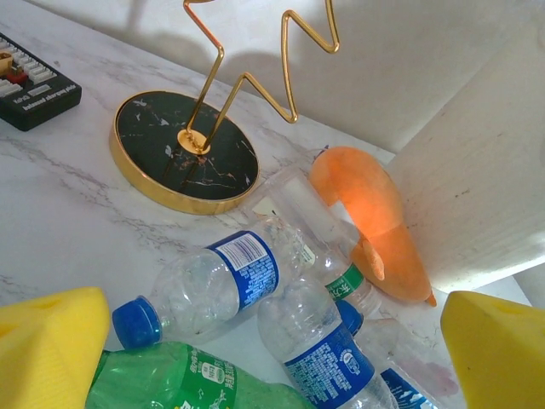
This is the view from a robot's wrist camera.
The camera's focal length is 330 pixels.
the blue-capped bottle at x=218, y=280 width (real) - 2.2 inches
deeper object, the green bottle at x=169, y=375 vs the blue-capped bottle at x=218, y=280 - the blue-capped bottle
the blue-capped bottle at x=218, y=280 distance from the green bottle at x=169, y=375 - 2.6 inches
